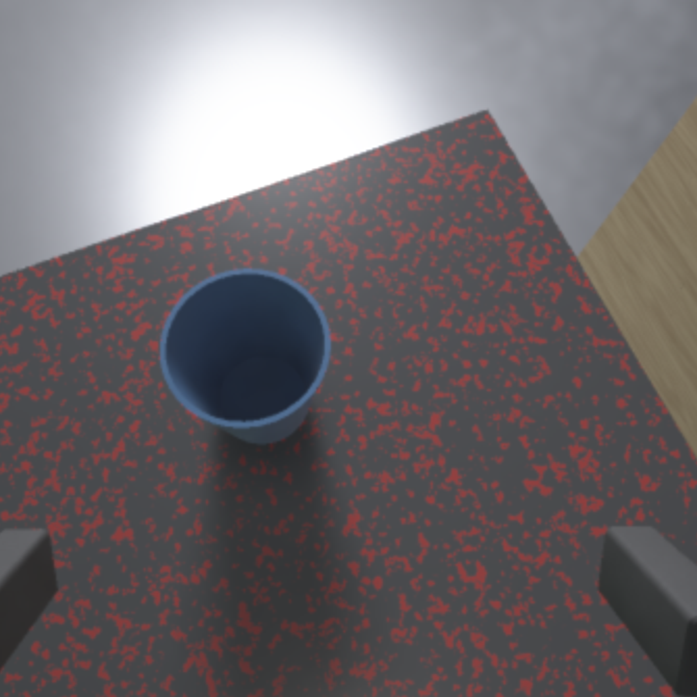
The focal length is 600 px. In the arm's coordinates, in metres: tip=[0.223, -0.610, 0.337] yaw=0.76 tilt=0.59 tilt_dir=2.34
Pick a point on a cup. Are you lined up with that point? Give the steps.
Cup: pixel (246, 352)
Going straight down, the gripper lands at: (327, 581)
Gap right in the picture ≈ -0.053 m
Gap up in the picture ≈ 0.146 m
Picture right, in the arm's axes = (cos(yaw), sin(yaw)) = (cos(0.76), sin(0.76)) = (0.725, 0.689)
Picture up, in the arm's axes = (-sin(yaw), cos(yaw)) = (-0.689, 0.725)
Move = gap right × picture right + gap up × picture up = -0.053 × (0.725, 0.689) + 0.146 × (-0.689, 0.725) = (-0.139, 0.069) m
New position = tip + move = (0.223, -0.610) + (-0.139, 0.069) = (0.084, -0.541) m
Length of the move = √((-0.139)² + 0.069²) = 0.155 m
Lined up (within 0.02 m)? 0.155 ≥ 0.02, so no
